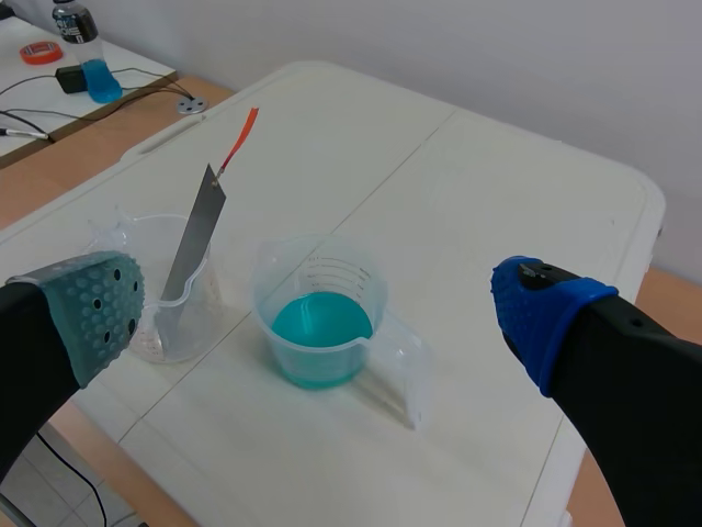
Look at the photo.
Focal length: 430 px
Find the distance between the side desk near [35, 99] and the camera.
95.2cm
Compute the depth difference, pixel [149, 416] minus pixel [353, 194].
-16.4cm
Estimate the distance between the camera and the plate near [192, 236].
30.7cm
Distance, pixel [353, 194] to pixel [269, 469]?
29.1cm
